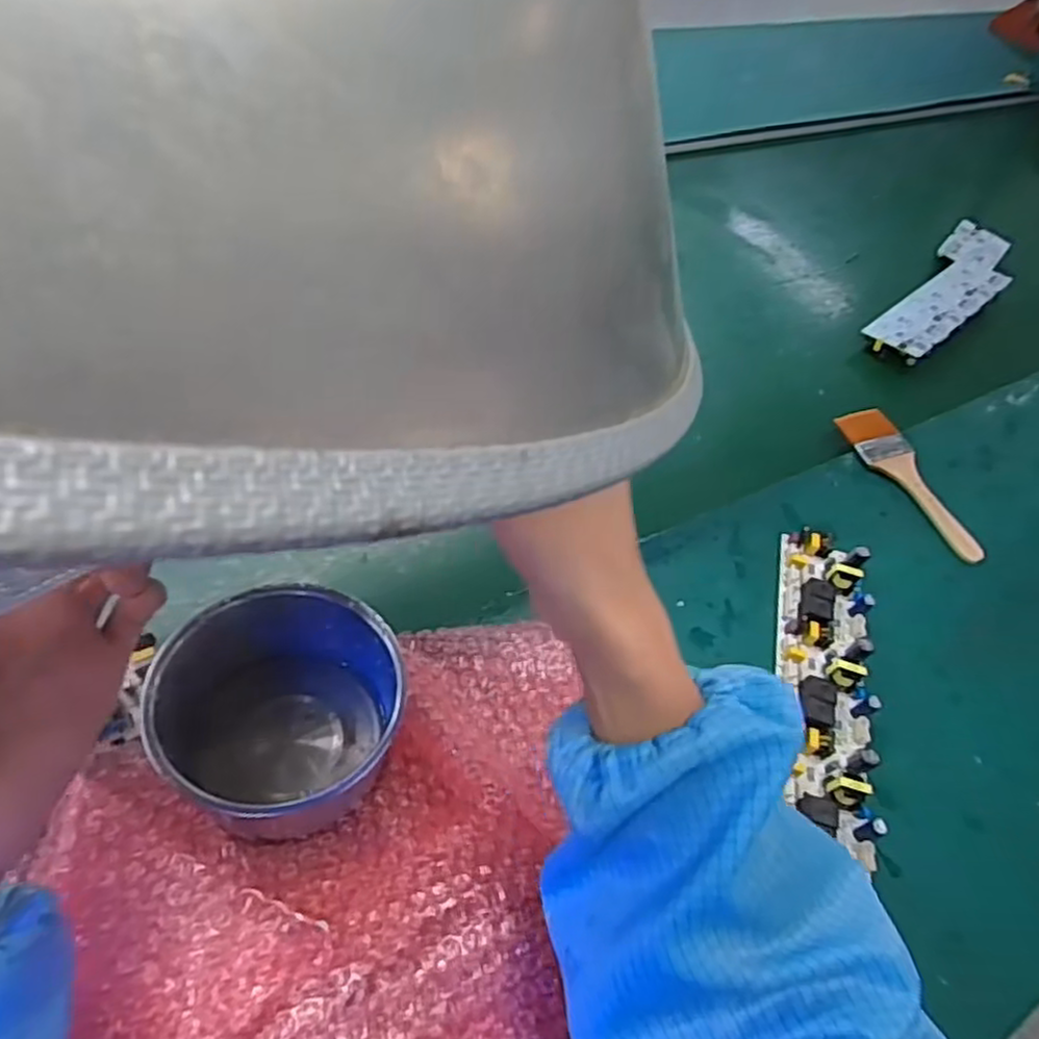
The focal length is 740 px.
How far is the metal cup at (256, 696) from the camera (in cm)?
39.0
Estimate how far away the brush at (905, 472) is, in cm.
61.7
